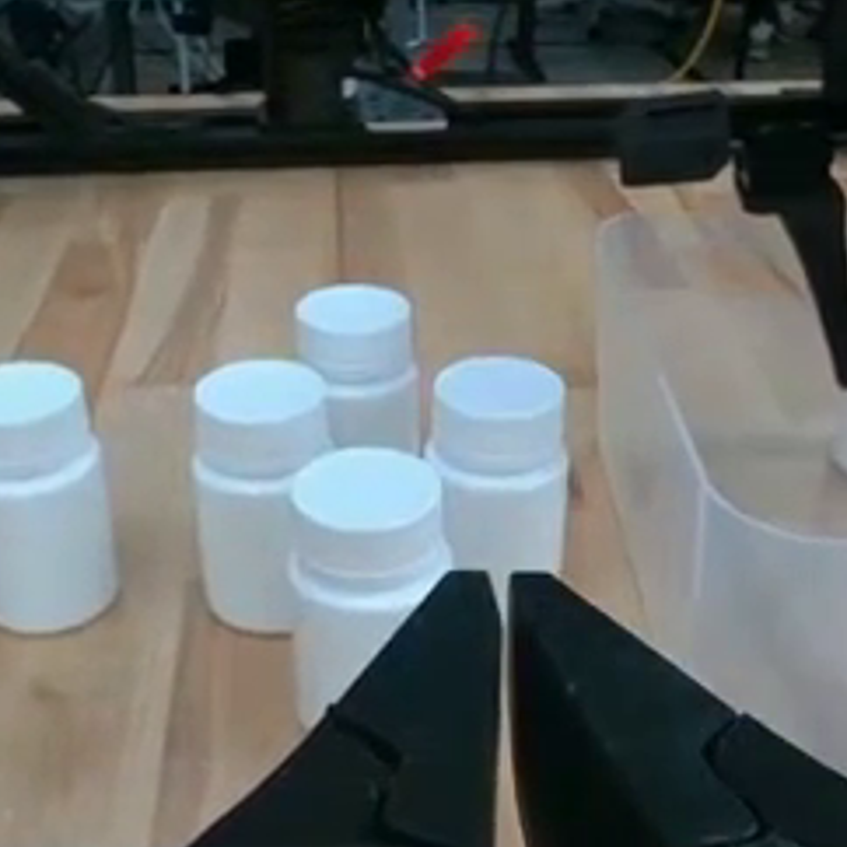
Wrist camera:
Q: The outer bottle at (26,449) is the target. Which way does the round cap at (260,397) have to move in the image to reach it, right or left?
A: Left.
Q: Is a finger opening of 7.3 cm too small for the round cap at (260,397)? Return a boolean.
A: False
